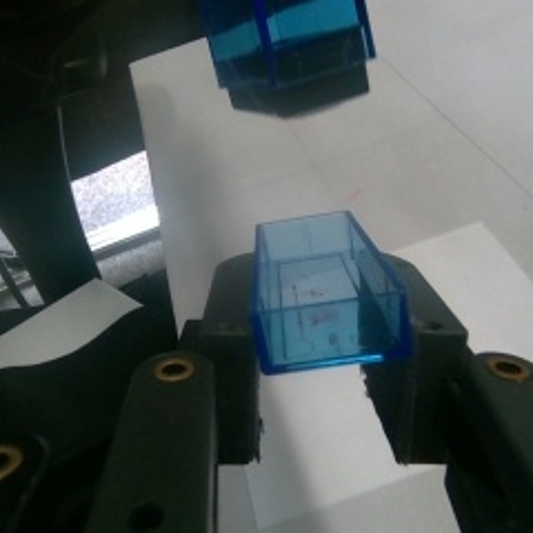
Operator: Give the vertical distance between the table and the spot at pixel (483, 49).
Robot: around 0 mm
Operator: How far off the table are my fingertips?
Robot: around 105 mm
